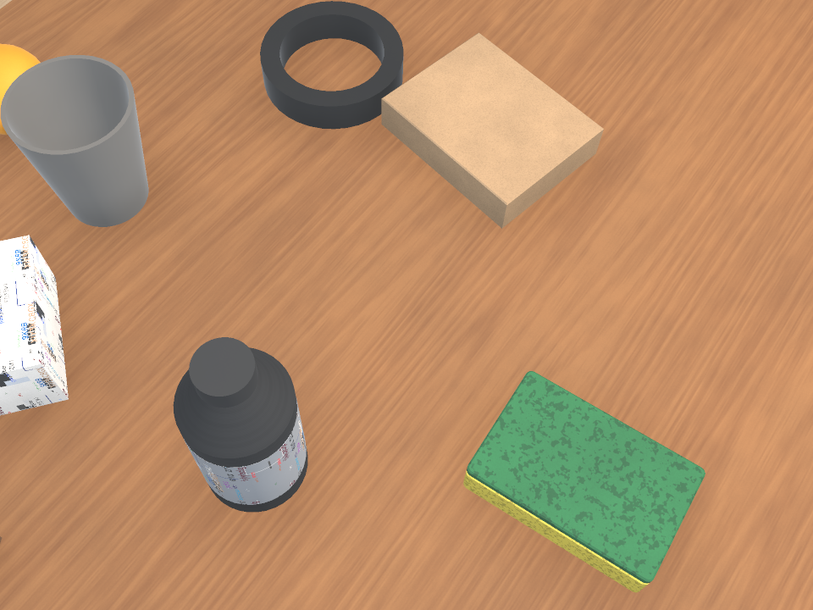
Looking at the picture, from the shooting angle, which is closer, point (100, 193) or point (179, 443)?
point (179, 443)

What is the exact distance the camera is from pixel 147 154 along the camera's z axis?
0.631 m

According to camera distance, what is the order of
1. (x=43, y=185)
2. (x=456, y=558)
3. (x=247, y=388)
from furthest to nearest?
(x=43, y=185), (x=456, y=558), (x=247, y=388)

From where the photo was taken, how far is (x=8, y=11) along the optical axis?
2.282ft

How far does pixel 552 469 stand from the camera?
1.622 feet

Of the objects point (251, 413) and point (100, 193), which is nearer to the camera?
point (251, 413)

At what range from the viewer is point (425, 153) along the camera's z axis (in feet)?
2.051

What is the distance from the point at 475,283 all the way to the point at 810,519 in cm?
24.4

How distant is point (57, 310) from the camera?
56.2cm

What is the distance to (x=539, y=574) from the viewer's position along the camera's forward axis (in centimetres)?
49.6

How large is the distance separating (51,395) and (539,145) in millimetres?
350

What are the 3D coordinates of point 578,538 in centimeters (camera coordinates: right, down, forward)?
(9.2, 12.4, 47.7)

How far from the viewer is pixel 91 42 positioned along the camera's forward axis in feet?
2.237

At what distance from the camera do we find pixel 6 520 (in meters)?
0.503

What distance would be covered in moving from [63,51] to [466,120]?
0.313m

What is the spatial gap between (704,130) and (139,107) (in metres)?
0.413

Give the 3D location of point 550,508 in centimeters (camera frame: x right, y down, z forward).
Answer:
(7.8, 11.0, 48.4)
